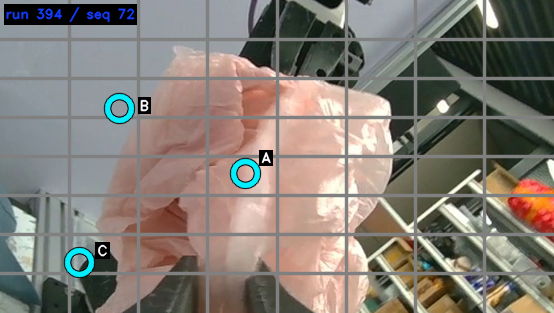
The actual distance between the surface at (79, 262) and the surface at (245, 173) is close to 64.1cm.
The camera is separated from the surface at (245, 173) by 15.5cm.
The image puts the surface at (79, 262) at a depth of 70.1cm.
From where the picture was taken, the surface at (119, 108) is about 75.6cm away.
